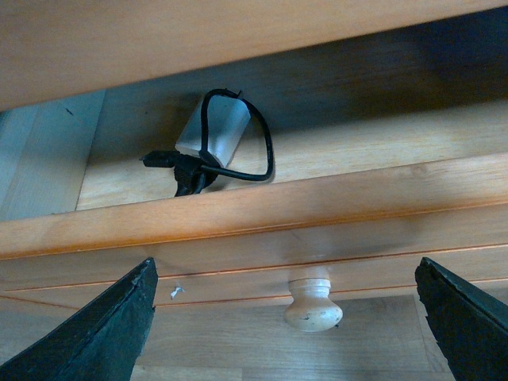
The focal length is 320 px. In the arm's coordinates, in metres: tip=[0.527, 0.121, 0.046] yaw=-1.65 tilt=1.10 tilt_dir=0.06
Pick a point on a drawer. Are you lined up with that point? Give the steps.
Drawer: pixel (238, 213)
Where the gripper would land, going straight down: (279, 265)
Offset right in the image ≈ -0.007 m
Offset up in the image ≈ 0.008 m
Image right, in the arm's axes = (cos(yaw), sin(yaw)) = (cos(-1.65), sin(-1.65)) = (-0.079, -0.997)
Image up, in the arm's axes = (-sin(yaw), cos(yaw)) = (0.997, -0.079)
Move = offset right × image right + offset up × image up = -0.007 × (-0.079, -0.997) + 0.008 × (0.997, -0.079) = (0.009, 0.006) m
Target = tip + move = (0.527, 0.121) + (0.009, 0.006) = (0.536, 0.127) m
Length of the move = √(0.009² + 0.006²) = 0.011 m
Lined up (within 0.02 m)? 0.011 < 0.02, so yes
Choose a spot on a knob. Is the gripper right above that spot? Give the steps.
Knob: pixel (312, 304)
Where the gripper would land, going straight down: (279, 265)
Offset right in the image ≈ 0.006 m
Offset up in the image ≈ -0.005 m
Image right, in the arm's axes = (cos(yaw), sin(yaw)) = (cos(-1.65), sin(-1.65)) = (-0.079, -0.997)
Image up, in the arm's axes = (-sin(yaw), cos(yaw)) = (0.997, -0.079)
Move = offset right × image right + offset up × image up = 0.006 × (-0.079, -0.997) + (-0.005) × (0.997, -0.079) = (-0.005, -0.006) m
Target = tip + move = (0.527, 0.121) + (-0.005, -0.006) = (0.522, 0.115) m
Length of the move = √((-0.005)² + (-0.006)²) = 0.008 m
Lined up (within 0.02 m)? 0.008 < 0.02, so yes
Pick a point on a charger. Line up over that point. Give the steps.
Charger: pixel (213, 135)
Where the gripper would land, going straight down: (279, 265)
Offset right in the image ≈ -0.051 m
Offset up in the image ≈ 0.111 m
Image right, in the arm's axes = (cos(yaw), sin(yaw)) = (cos(-1.65), sin(-1.65)) = (-0.079, -0.997)
Image up, in the arm's axes = (-sin(yaw), cos(yaw)) = (0.997, -0.079)
Move = offset right × image right + offset up × image up = -0.051 × (-0.079, -0.997) + 0.111 × (0.997, -0.079) = (0.115, 0.042) m
Target = tip + move = (0.527, 0.121) + (0.115, 0.042) = (0.642, 0.163) m
Length of the move = √(0.115² + 0.042²) = 0.122 m
Already lined up (within 0.02 m)? 0.122 ≥ 0.02, so no
